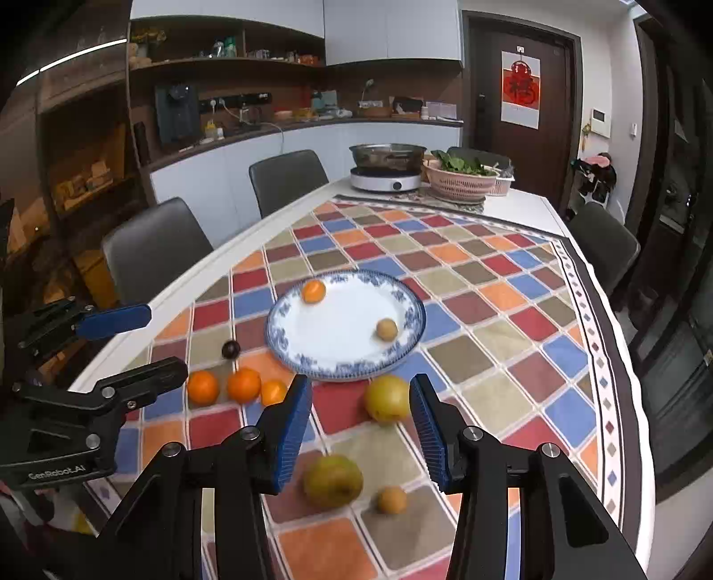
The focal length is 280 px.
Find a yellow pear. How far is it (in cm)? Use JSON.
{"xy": [387, 398], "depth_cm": 24.0}
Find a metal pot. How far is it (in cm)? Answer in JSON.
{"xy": [385, 162], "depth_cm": 76.3}
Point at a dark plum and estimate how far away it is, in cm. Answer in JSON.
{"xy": [231, 348], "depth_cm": 32.0}
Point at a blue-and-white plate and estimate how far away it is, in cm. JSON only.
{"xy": [285, 325], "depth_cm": 36.9}
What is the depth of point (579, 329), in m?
0.343
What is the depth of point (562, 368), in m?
0.293
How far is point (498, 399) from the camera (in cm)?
27.1
